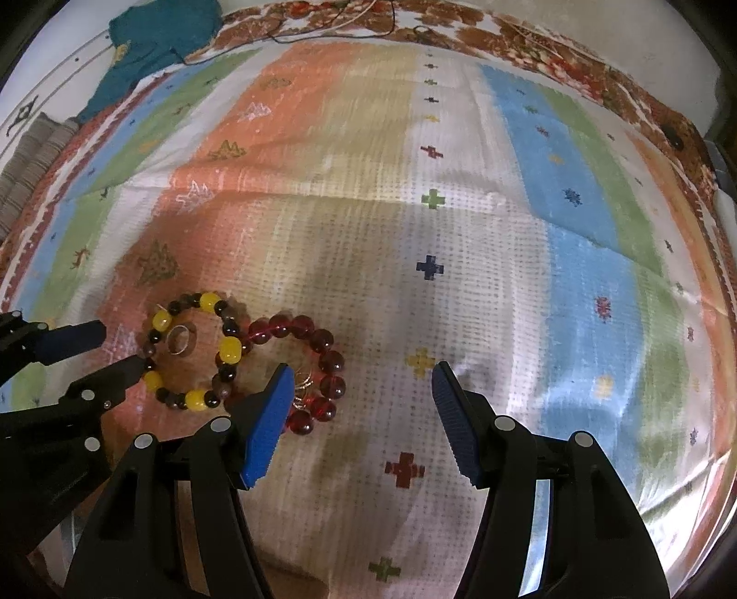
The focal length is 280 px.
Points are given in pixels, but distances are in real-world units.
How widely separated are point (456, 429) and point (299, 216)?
0.157m

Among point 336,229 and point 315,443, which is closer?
point 315,443

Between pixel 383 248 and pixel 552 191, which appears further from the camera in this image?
pixel 552 191

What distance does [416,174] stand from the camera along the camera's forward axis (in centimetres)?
19.4

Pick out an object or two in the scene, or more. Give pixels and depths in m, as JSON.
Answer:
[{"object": "striped cloth", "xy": [461, 239], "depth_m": 0.172}]

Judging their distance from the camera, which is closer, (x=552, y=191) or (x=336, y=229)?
(x=336, y=229)

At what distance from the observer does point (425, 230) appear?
17.4 cm

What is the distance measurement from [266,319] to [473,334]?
4.57 inches

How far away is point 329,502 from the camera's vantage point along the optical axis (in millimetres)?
116

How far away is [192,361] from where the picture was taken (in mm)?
143

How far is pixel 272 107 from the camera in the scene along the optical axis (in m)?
0.241

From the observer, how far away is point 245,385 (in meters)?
0.139

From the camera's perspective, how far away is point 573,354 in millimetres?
144

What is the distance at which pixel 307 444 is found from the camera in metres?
0.128

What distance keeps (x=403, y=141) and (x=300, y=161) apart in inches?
3.46

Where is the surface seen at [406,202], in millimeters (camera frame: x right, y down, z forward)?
(26, -67, 184)

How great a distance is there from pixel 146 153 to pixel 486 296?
1.227 feet

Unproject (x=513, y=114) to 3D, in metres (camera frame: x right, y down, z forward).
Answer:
(0.175, -0.225, 0.253)
